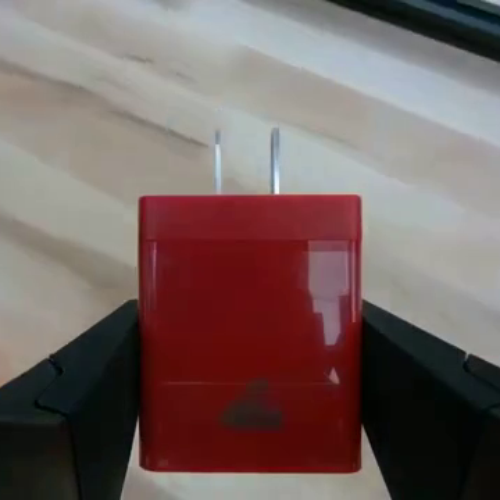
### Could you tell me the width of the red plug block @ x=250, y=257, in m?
0.044 meters

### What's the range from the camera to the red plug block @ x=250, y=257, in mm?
92 millimeters

